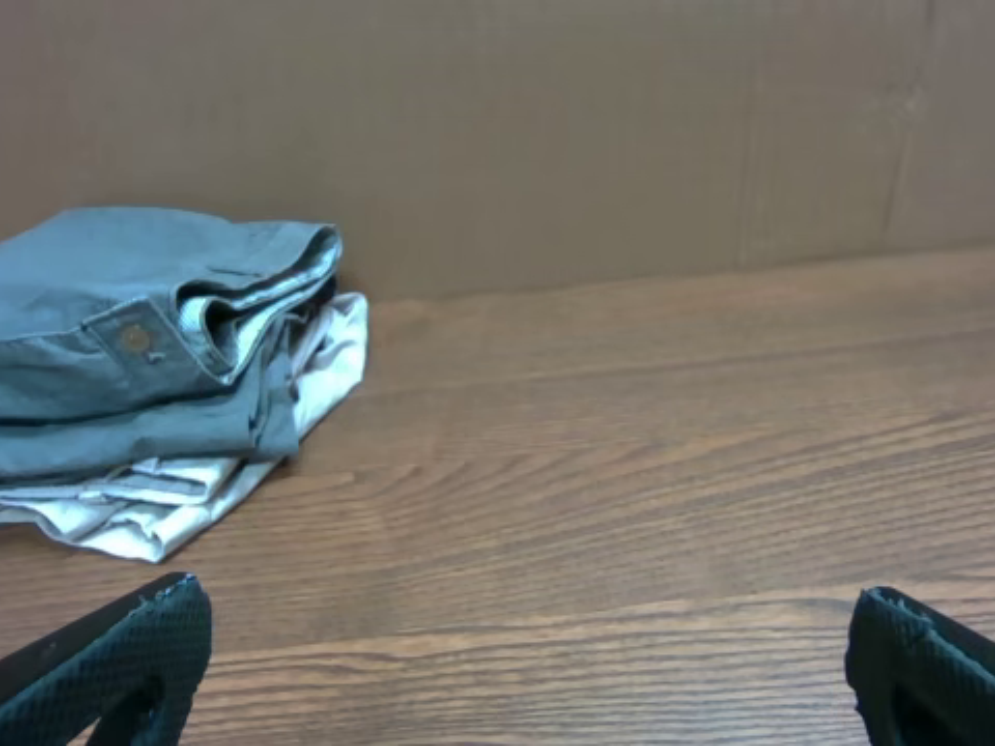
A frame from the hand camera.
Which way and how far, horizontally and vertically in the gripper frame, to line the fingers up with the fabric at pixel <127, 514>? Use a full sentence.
Move the gripper 21.5 cm to the left and 15.0 cm down.
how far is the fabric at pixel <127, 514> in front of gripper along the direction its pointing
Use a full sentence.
The fabric at pixel <127, 514> lies ahead of the gripper tips, along the gripper axis, by 21.4 cm.
